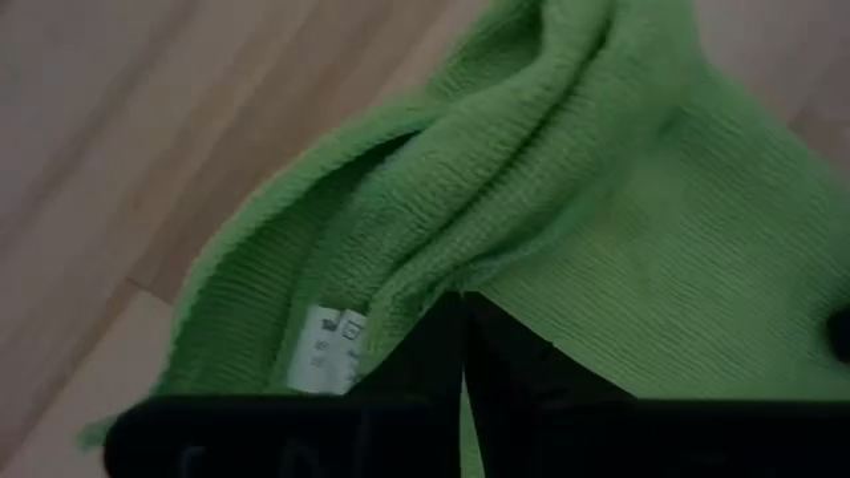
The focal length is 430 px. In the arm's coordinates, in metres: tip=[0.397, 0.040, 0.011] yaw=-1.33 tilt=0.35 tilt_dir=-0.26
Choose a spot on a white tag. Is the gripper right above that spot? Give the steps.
White tag: pixel (323, 367)
Going straight down, the gripper lands at: (456, 309)
Error right in the image: about -0.036 m
Error up in the image: about -0.012 m
Image right, in the arm's axes = (cos(yaw), sin(yaw)) = (cos(-1.33), sin(-1.33)) = (0.238, -0.971)
Image up, in the arm's axes = (-sin(yaw), cos(yaw)) = (0.971, 0.238)
Move = error right * image right + error up * image up = -0.036 * (0.238, -0.971) + (-0.012) * (0.971, 0.238) = (-0.020, 0.032) m
Target = tip + move = (0.397, 0.040) + (-0.020, 0.032) = (0.377, 0.072) m
Length of the move = sqrt((-0.020)^2 + 0.032^2) = 0.038 m
Lined up (within 0.02 m)? 0.038 >= 0.02, so no
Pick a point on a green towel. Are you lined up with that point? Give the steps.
Green towel: pixel (579, 185)
Going straight down, the gripper lands at: (456, 309)
Error right in the image: about 0.029 m
Error up in the image: about 0.034 m
Image right, in the arm's axes = (cos(yaw), sin(yaw)) = (cos(-1.33), sin(-1.33)) = (0.238, -0.971)
Image up, in the arm's axes = (-sin(yaw), cos(yaw)) = (0.971, 0.238)
Move = error right * image right + error up * image up = 0.029 * (0.238, -0.971) + 0.034 * (0.971, 0.238) = (0.040, -0.020) m
Target = tip + move = (0.397, 0.040) + (0.040, -0.020) = (0.437, 0.020) m
Length of the move = sqrt(0.040^2 + (-0.020)^2) = 0.045 m
Lined up (within 0.02 m)? 0.045 >= 0.02, so no
